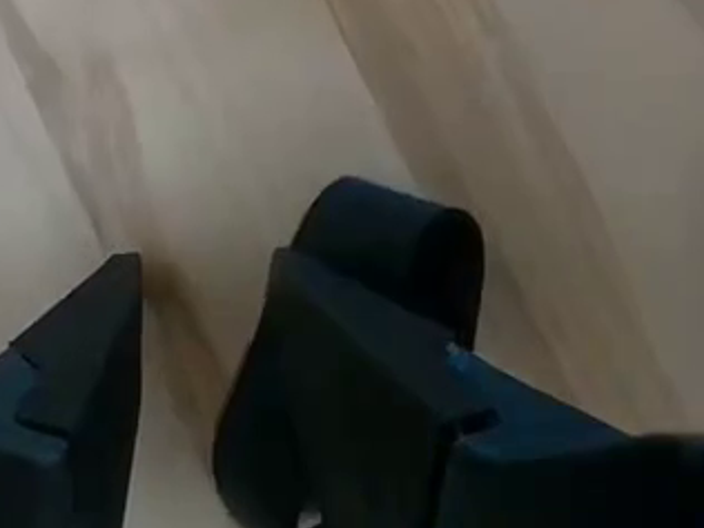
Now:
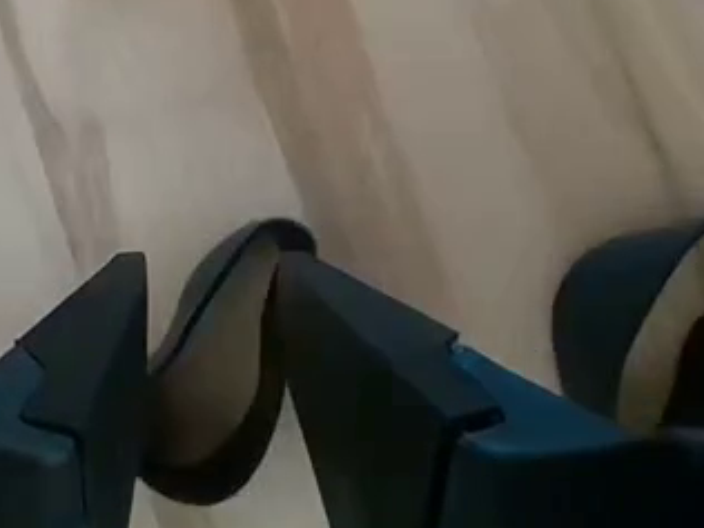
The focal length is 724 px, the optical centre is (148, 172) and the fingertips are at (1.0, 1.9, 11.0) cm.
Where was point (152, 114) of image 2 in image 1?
[177, 28]
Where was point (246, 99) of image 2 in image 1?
out of view
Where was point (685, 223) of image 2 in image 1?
out of view
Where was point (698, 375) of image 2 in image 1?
out of view
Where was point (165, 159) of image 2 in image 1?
[201, 85]
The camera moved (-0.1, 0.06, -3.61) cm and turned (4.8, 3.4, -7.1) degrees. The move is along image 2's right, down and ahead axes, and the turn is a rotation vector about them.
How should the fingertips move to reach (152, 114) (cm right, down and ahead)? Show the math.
In image 1: (177, 28)
Lens distortion: small, but the point shifts too little to triangulate reliably
Estimated depth ~ 15.1 cm
Right of the camera = (x - centre x) * depth / focal length = (152 - 148) * 15.1 / 724 = 0.1 cm
Down from the camera = (y - centre y) * depth / focal length = (114 - 172) * 15.1 / 724 = -1.2 cm
From the fingertips = (right, down, depth) - fingertips = (0.1, -1.2, 15.1) - (1.0, 1.9, 11.0) = (-0.9, -3.1, 4.1) cm
Would closing now pinch that exact spot? no
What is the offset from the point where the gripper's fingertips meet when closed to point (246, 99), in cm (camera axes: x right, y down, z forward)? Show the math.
In image 1: out of view, so can't triangulate
Estimated depth ~ 15.1 cm
Right of the camera = (x - centre x) * depth / focal length = (246 - 148) * 15.1 / 724 = 2.0 cm
Down from the camera = (y - centre y) * depth / focal length = (99 - 172) * 15.1 / 724 = -1.5 cm
From the fingertips = (right, down, depth) - fingertips = (2.0, -1.5, 15.1) - (1.0, 1.9, 11.0) = (1.0, -3.4, 4.1) cm
Would closing now pinch that exact spot? no
